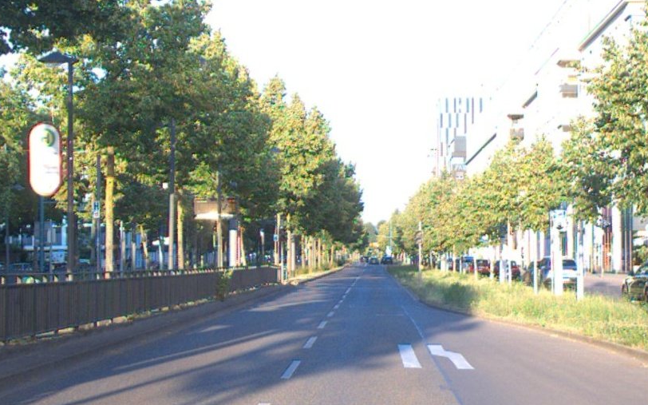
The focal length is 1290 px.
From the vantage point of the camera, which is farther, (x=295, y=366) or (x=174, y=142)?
(x=174, y=142)

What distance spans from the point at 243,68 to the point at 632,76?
22211mm

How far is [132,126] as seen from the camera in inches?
1136

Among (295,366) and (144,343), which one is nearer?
(295,366)

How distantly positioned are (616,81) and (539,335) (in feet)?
17.8

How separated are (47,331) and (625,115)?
43.9 feet

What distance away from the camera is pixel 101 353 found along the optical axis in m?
20.2

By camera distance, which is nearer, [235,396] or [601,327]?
[235,396]

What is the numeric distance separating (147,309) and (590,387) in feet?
45.8

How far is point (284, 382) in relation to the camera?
1662 centimetres

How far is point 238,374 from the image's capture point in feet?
58.5

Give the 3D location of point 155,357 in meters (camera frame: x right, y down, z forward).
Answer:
(-2.68, 2.35, 20.59)

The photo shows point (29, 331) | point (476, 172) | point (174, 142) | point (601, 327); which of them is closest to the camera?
point (29, 331)

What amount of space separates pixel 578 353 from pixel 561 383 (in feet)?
19.0

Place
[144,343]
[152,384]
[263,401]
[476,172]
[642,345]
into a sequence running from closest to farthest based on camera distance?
[263,401]
[152,384]
[642,345]
[144,343]
[476,172]

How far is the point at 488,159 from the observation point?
57.1 metres

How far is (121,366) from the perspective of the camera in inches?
739

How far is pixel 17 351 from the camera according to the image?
1765 centimetres

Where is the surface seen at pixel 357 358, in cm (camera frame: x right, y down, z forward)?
(55, 242, 2097)

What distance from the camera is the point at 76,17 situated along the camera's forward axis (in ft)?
56.3

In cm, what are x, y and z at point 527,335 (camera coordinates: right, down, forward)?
(438, 272, 2744)

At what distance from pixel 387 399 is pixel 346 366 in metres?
4.75

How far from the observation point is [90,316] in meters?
22.6
